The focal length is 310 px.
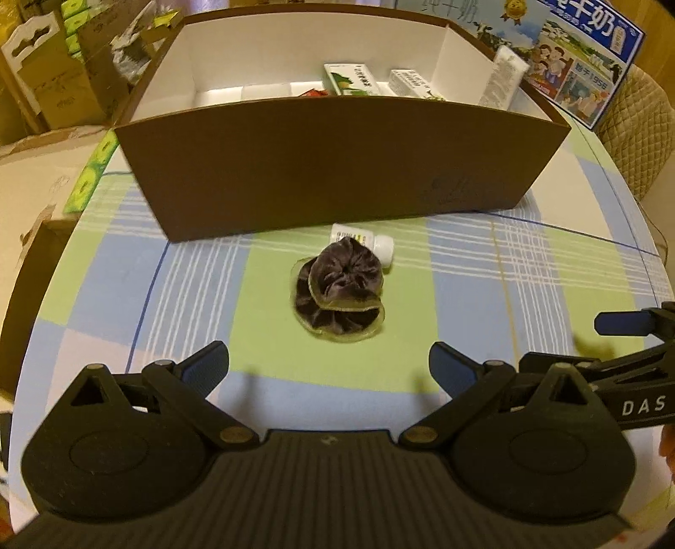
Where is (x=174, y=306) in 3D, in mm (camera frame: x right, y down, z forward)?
(-116, 28, 213)

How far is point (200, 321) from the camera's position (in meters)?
0.209

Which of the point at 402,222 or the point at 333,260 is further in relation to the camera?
the point at 402,222

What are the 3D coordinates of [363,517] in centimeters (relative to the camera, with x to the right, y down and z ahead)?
(0.5, 4.0, 3.9)

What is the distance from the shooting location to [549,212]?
301 mm

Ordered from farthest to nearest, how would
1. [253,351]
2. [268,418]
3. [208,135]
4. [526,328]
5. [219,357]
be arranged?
[526,328], [253,351], [268,418], [208,135], [219,357]

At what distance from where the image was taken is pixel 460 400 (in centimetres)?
7.3

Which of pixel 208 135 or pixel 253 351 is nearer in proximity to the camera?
pixel 208 135

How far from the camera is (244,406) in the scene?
0.601ft

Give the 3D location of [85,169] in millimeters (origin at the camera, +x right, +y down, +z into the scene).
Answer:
(-542, -220, 517)

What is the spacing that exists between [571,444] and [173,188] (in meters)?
0.231

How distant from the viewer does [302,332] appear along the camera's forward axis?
8.39 inches

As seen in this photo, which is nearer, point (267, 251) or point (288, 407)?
point (288, 407)

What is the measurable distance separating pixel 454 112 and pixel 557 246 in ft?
0.694

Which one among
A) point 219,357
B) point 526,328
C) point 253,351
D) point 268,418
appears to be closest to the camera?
point 219,357

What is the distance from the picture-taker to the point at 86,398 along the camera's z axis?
0.213ft

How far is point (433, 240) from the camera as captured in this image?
0.864 feet

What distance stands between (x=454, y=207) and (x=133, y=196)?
1.015ft

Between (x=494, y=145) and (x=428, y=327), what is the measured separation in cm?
14.9

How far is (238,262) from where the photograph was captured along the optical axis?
23.6cm

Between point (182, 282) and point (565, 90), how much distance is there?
0.725 m

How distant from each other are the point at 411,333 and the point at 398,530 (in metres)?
0.190

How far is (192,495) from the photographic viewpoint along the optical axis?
40mm
